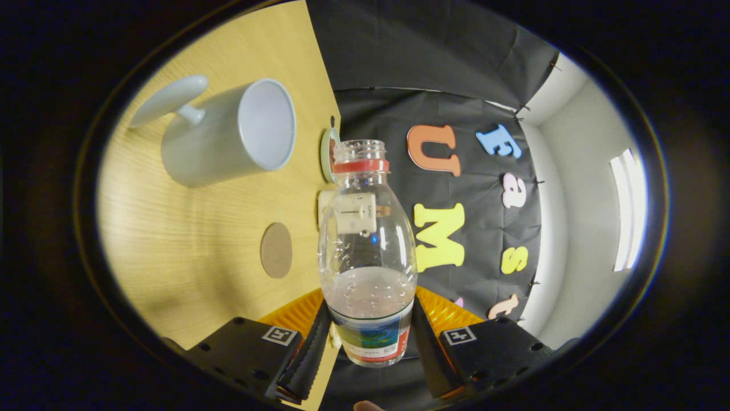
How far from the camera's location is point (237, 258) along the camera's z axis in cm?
21.5

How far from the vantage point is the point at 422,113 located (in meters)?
0.926

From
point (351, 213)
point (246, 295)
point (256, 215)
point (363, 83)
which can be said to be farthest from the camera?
point (363, 83)

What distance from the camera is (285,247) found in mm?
355

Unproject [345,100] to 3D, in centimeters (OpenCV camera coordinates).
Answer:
(-14.8, -76.1, 90.8)

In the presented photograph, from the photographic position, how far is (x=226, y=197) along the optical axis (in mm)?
207

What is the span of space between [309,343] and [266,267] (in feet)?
0.886

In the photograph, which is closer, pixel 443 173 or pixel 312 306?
pixel 312 306

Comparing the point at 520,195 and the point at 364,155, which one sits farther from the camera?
the point at 520,195

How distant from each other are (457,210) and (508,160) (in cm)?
64.0

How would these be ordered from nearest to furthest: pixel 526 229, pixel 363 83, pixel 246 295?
pixel 246 295 → pixel 363 83 → pixel 526 229

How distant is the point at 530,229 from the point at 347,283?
1453mm

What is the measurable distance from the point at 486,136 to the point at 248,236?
1366mm

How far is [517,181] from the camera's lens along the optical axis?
96.9 cm

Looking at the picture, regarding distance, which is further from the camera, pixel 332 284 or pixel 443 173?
pixel 443 173

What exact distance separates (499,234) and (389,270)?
1136 mm

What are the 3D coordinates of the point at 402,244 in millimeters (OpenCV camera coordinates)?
(16, 18, 94)

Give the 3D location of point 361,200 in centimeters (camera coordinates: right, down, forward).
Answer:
(-0.4, -0.7, 9.1)

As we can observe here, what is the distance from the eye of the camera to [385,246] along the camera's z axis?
0.090 m

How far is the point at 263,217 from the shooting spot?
0.975 ft

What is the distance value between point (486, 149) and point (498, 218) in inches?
19.97

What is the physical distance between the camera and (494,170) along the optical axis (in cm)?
95.0

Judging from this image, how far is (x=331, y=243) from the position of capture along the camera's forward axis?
92 millimetres
